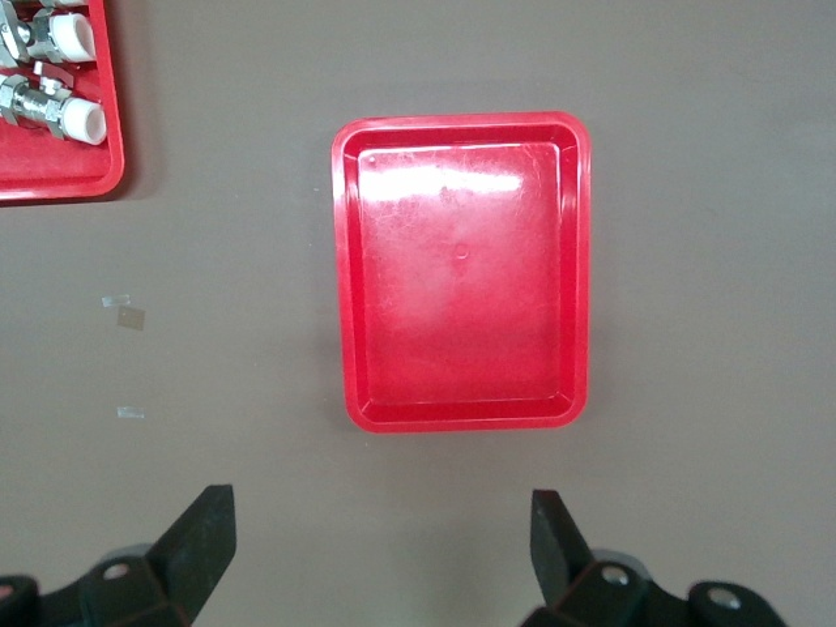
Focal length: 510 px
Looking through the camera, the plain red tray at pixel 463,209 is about 0.549 metres away.
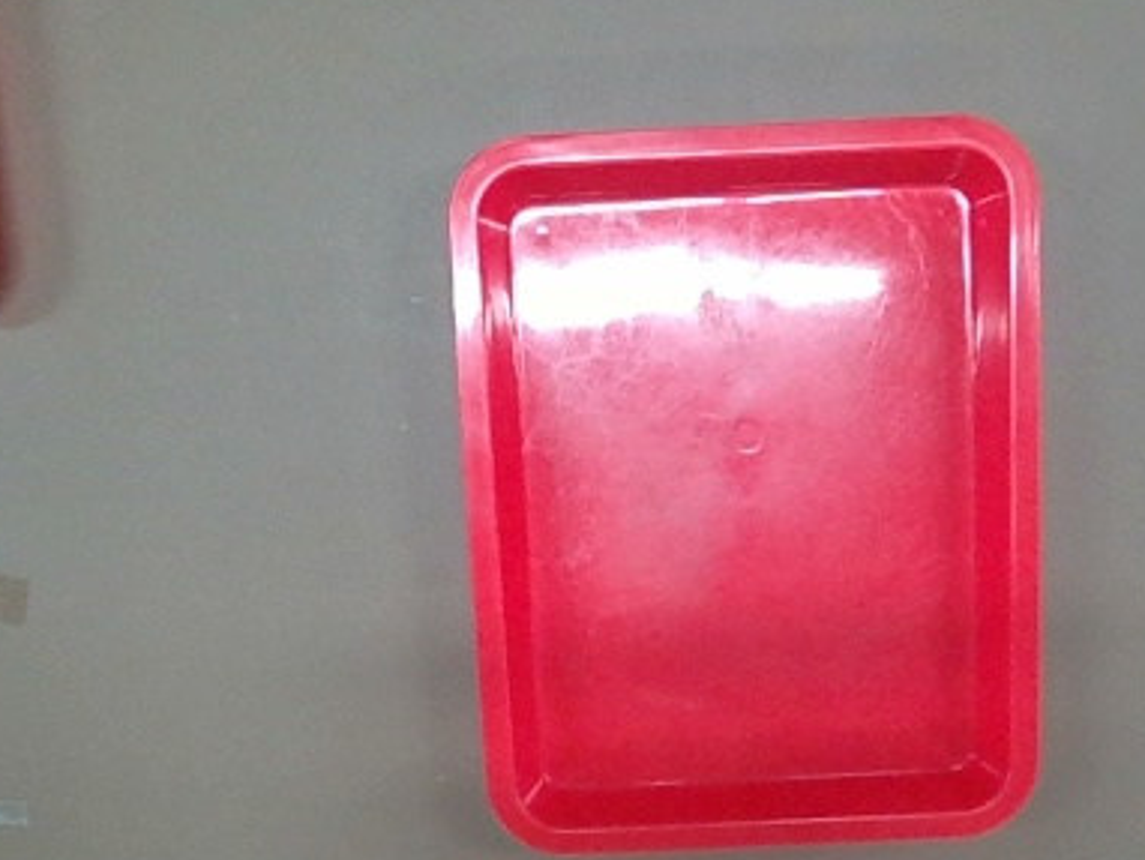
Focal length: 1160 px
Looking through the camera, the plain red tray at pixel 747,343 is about 0.554 metres away.
